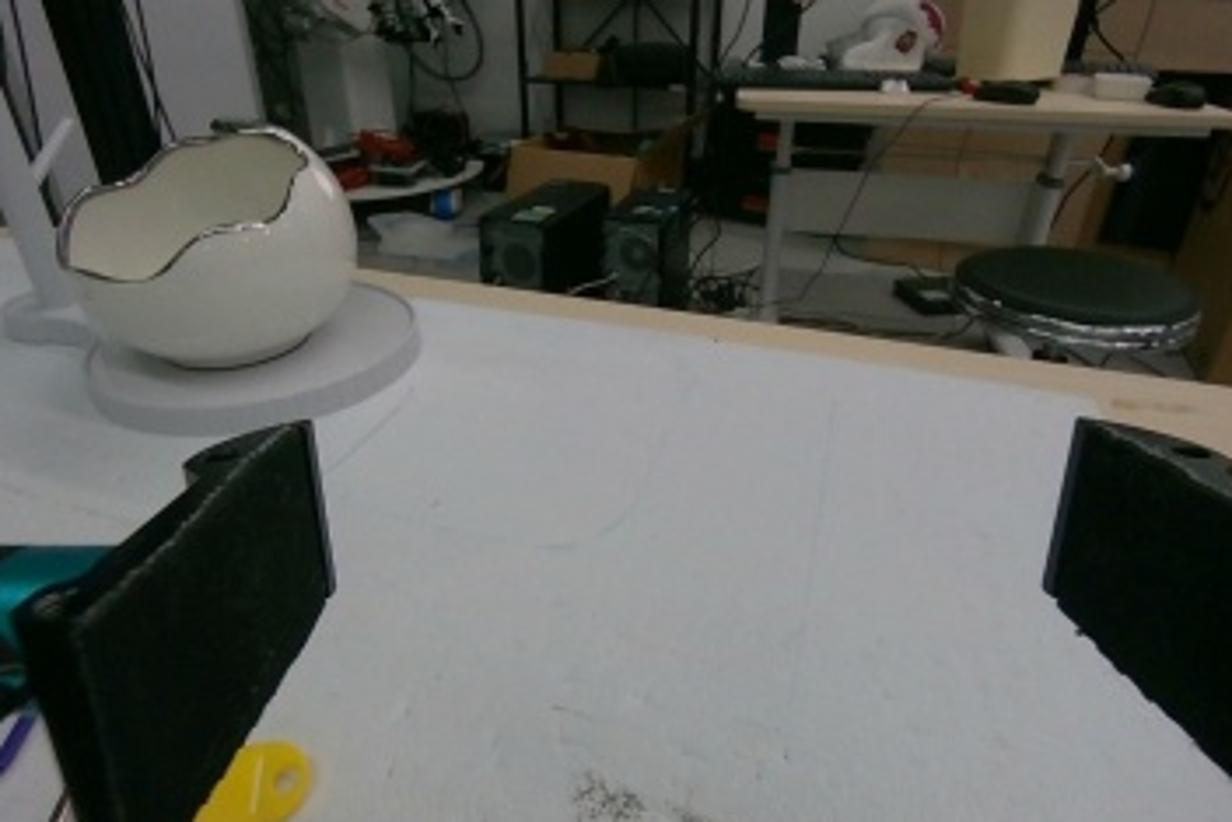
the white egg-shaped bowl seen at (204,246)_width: 13 centimeters
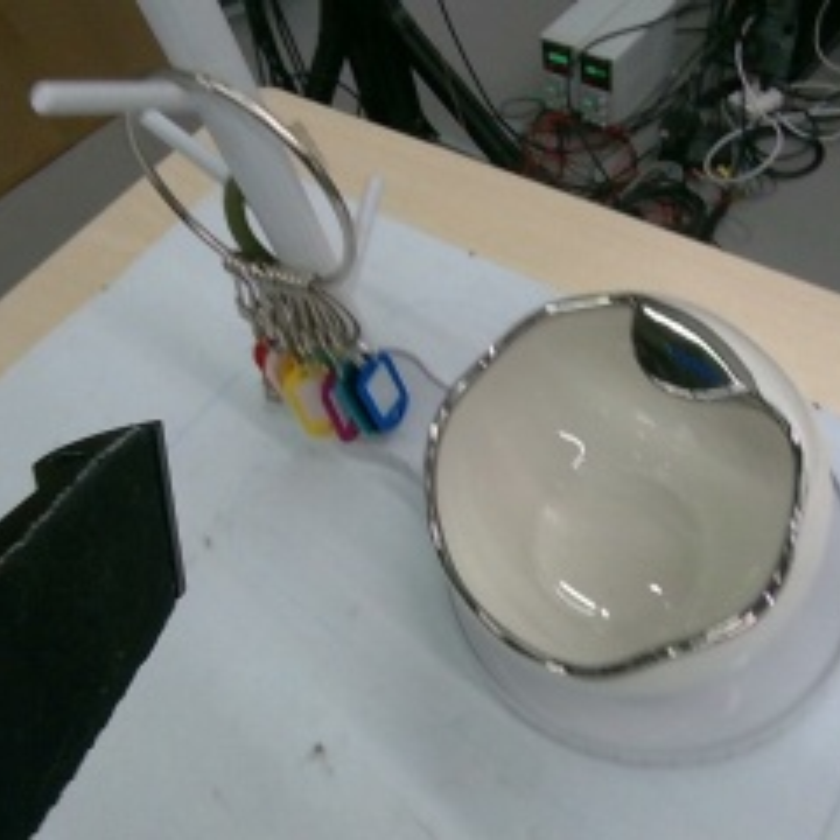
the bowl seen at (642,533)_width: 12 centimeters
